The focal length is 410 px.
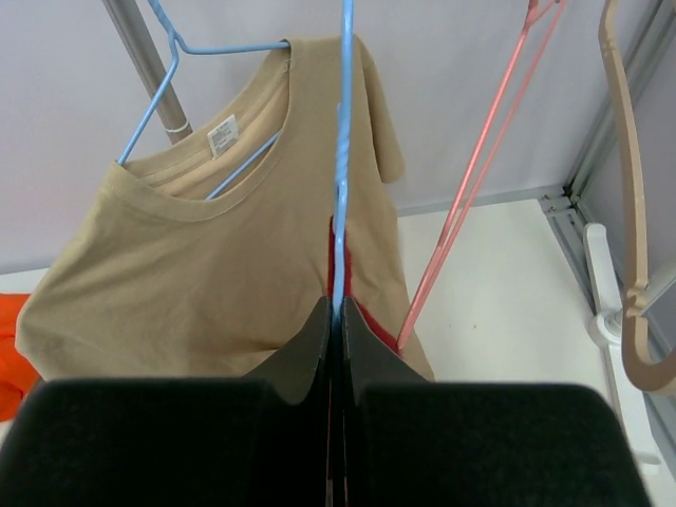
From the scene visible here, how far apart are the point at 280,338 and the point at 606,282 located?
48.7cm

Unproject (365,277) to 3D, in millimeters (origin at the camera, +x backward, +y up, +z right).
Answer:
(-638, -32, 36)

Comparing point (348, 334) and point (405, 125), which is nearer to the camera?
point (348, 334)

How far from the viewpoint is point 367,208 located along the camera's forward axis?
1.885ft

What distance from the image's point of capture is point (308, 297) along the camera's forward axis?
573 millimetres

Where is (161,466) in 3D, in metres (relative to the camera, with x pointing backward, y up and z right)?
(-0.031, -0.016, -0.014)

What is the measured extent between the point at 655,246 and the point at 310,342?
69.0 centimetres

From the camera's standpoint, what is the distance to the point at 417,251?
70.5 centimetres

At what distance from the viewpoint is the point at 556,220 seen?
72.7 cm

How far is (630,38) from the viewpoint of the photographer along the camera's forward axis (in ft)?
1.806

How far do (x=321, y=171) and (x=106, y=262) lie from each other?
0.828 feet

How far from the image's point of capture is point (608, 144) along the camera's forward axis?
0.664 meters

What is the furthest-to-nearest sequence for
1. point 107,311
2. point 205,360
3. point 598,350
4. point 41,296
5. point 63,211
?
point 63,211, point 598,350, point 205,360, point 107,311, point 41,296

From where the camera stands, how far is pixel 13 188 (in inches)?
24.71

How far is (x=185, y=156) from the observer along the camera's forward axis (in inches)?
13.11

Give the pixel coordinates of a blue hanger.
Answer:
(345, 158)

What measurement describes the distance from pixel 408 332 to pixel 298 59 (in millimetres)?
403

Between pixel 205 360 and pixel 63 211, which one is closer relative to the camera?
pixel 205 360
